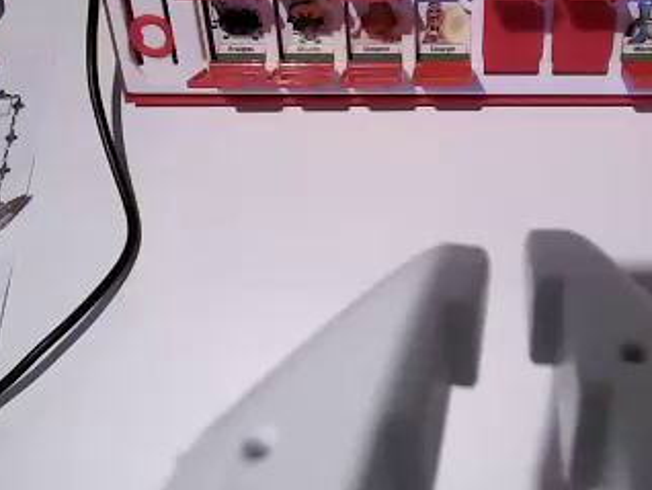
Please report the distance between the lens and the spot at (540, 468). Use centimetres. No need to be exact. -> I'd say 29 cm.
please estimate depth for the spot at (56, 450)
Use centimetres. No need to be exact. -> 32 cm from the camera.
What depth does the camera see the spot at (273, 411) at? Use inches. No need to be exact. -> I'd estimate 3 in.
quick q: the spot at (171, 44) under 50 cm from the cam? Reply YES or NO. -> YES.
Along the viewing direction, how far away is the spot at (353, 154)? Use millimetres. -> Estimated at 332 mm.
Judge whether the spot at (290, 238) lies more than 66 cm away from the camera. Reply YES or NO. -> NO.
